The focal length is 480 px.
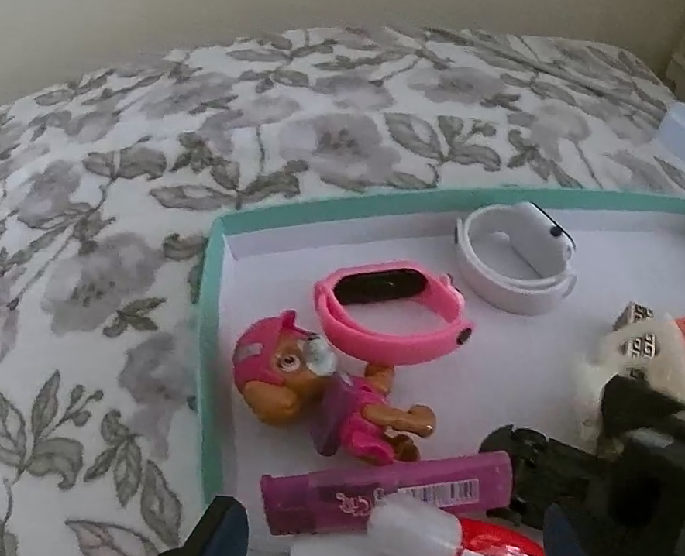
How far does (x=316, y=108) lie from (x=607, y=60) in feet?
1.058

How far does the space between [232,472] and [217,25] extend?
42.7cm

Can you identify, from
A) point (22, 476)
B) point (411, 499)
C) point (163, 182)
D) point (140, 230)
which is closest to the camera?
point (411, 499)

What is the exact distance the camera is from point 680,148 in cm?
30.9

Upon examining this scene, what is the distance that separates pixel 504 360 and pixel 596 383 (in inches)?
1.72

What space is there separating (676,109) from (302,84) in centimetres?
30.5

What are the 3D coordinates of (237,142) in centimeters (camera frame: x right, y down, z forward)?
(-6.9, -9.0, 30.0)

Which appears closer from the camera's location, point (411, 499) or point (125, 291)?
point (411, 499)

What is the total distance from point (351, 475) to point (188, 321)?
12.4 cm

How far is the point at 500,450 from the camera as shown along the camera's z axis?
6.10 inches

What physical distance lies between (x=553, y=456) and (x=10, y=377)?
267mm

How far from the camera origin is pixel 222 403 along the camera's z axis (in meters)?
0.186

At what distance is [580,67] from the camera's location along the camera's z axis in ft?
1.292

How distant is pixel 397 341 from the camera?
18.3cm

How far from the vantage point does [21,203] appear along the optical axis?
29.7 cm

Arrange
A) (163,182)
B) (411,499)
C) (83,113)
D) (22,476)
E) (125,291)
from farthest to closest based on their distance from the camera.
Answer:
(83,113)
(163,182)
(125,291)
(22,476)
(411,499)

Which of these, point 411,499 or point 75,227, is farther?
point 75,227

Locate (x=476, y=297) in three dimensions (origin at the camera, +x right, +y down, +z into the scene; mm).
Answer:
(64, 8, 222)

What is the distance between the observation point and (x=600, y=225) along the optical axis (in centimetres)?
25.0

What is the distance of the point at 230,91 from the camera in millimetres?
353

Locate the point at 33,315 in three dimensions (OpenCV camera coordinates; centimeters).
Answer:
(-18.0, 1.2, 23.5)

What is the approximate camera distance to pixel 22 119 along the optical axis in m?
0.383
